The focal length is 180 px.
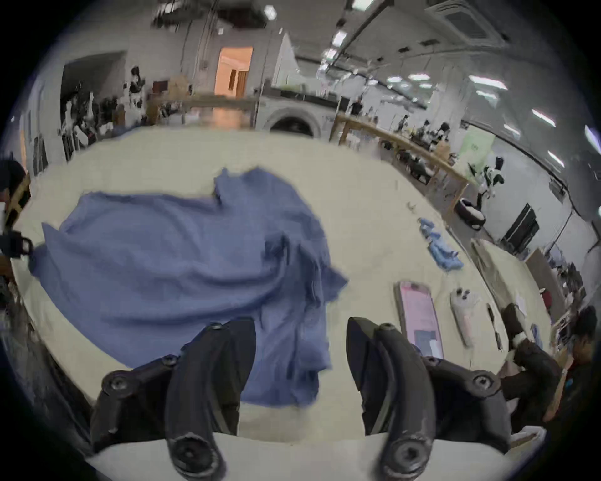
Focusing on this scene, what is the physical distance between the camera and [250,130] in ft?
2.64

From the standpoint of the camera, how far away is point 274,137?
750mm

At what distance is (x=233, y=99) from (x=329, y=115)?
0.77 meters

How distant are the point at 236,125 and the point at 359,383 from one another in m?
1.97

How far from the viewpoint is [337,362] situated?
17.2 cm

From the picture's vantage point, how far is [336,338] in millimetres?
193

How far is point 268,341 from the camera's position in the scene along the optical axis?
166 millimetres

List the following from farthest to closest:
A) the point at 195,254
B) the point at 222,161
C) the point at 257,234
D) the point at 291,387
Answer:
the point at 222,161 → the point at 257,234 → the point at 195,254 → the point at 291,387

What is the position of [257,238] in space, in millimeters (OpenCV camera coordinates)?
(-66, -4, 264)

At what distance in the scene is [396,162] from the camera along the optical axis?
12.895 ft

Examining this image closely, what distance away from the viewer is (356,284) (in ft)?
0.85

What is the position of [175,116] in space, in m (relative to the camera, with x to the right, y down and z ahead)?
(-2.566, -2.536, 2.454)

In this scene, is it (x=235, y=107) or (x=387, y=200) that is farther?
(x=235, y=107)

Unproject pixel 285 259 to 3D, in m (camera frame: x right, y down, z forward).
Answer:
(-0.020, 0.025, 0.232)

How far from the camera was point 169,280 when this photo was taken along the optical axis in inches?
7.29

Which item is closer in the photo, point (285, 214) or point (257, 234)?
point (257, 234)

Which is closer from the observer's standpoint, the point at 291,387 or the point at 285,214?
the point at 291,387

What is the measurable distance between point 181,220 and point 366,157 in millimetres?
917

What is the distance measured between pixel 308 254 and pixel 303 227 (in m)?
0.09

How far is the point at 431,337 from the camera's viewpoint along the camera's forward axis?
0.20m

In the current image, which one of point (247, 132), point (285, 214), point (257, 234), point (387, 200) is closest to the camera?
point (257, 234)

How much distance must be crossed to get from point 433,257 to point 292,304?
1.227 feet

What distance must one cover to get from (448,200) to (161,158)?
4.78m
